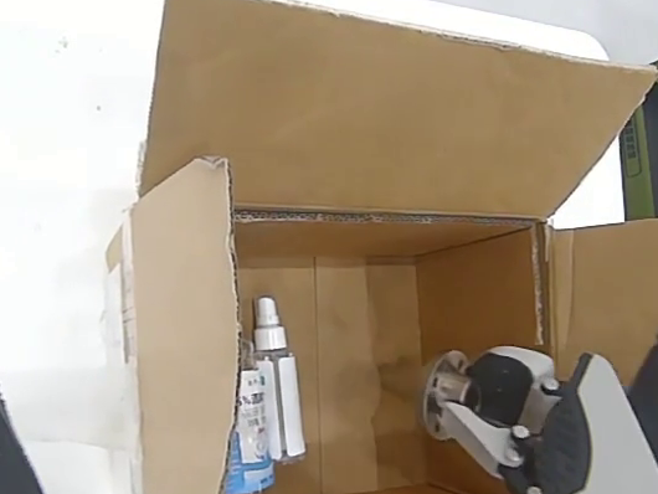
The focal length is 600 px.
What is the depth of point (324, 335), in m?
0.543
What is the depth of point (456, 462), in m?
0.534
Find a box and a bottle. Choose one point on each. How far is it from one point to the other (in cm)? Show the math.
Box: at (364, 174), depth ~ 35.2 cm
Bottle: at (287, 442), depth ~ 49.3 cm
Offset in the image plane ~ 19.0 cm
Depth offset = 49.3 - 35.2 = 14.1 cm
Total distance = sqrt(offset in the image plane**2 + depth offset**2) = sqrt(19.0**2 + 14.1**2) = 23.7 cm
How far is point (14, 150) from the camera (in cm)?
45.2
